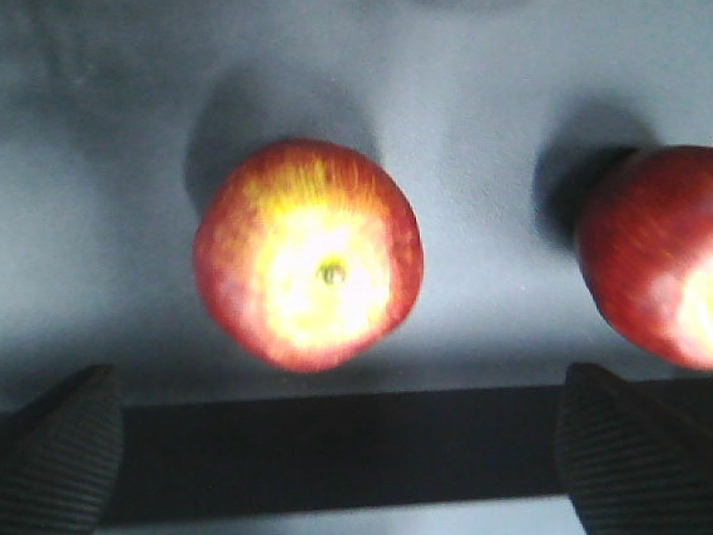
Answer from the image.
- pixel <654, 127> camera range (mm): 252
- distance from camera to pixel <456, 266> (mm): 263
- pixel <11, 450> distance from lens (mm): 85
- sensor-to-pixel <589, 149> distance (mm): 252
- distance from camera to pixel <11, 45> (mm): 215
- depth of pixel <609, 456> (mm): 106
